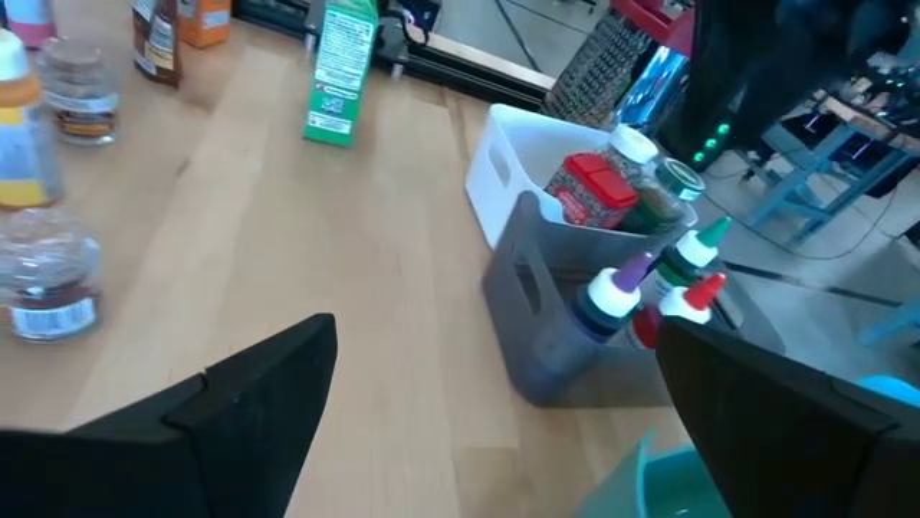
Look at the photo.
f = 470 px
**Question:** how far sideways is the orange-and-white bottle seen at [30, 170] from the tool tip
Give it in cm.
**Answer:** Approximately 25 centimetres left.

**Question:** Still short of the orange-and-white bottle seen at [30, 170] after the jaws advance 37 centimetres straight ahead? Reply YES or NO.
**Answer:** NO

